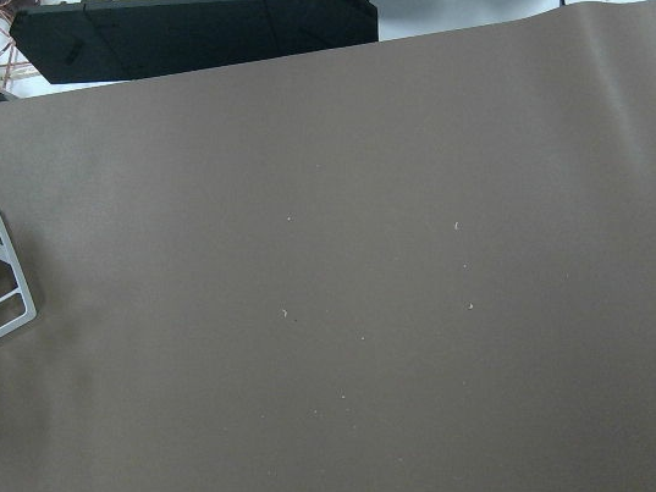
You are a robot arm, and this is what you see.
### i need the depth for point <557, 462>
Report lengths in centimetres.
Approximately 42.6 cm.

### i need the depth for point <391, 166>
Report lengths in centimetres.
Approximately 51.9 cm.

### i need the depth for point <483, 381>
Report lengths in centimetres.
Approximately 45.0 cm.

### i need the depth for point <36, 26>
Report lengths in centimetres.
Approximately 58.0 cm.

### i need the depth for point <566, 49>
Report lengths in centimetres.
Approximately 53.7 cm.

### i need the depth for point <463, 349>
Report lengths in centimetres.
Approximately 46.0 cm.

